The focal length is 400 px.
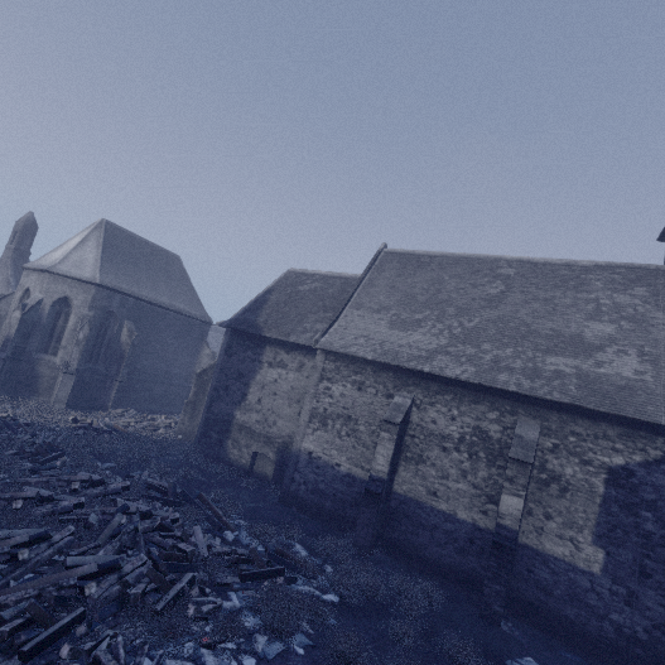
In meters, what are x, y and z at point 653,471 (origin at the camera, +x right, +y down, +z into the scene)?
(9.32, 4.04, 12.55)

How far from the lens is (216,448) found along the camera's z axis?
20.6 m

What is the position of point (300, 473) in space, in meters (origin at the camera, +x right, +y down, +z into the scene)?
(-1.41, 6.05, 17.49)

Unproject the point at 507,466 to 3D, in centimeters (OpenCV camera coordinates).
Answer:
(547, 419, 1322)

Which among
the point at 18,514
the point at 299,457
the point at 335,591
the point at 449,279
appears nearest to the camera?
the point at 18,514

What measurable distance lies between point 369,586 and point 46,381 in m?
21.0

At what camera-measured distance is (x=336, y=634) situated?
9105mm

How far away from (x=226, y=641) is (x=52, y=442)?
1249cm

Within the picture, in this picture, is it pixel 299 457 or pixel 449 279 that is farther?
pixel 449 279

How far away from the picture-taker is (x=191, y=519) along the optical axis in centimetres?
1291

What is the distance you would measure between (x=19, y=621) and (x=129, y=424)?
658 inches

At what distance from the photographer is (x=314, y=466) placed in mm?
17291

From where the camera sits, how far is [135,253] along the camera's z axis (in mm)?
27680

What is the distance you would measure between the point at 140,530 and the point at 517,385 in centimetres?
1257

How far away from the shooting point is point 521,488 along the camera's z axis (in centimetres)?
1292

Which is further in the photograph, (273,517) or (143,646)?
(273,517)

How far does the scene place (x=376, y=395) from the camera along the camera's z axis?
1676 centimetres

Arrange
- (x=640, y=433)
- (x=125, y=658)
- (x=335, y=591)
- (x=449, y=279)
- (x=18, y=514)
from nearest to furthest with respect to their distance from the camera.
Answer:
(x=125, y=658)
(x=18, y=514)
(x=335, y=591)
(x=640, y=433)
(x=449, y=279)

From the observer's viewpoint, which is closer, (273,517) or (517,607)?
(517,607)

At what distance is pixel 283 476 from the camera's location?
18.7 m

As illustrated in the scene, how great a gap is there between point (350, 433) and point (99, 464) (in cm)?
999

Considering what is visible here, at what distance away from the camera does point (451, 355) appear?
16072mm

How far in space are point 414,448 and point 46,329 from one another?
21.6 metres
